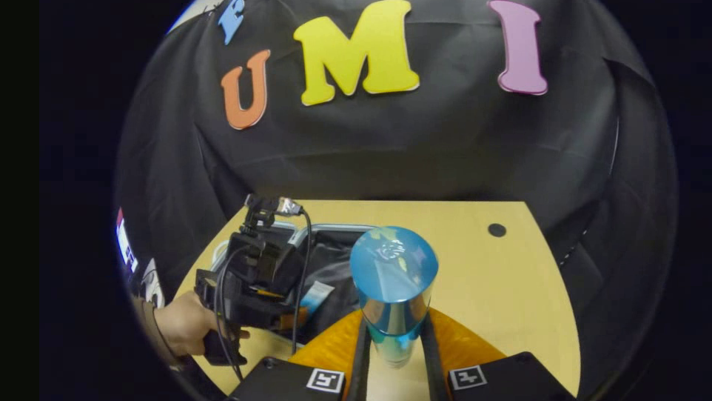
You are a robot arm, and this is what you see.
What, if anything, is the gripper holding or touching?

A shiny blue, rounded object.

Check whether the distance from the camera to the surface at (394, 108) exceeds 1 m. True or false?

false

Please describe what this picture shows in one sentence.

A wide-angle view shows a gripper with a shiny blue object between its fingers above a light wooden table, with a hand on a black device at the left and colourful letters on a dark cloth behind.

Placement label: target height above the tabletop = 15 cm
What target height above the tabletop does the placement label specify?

The label specifies a target height of 15 cm.

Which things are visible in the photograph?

Table, gripper, shiny blue object, hand, black device, cable, dark cloth, colourful letters.

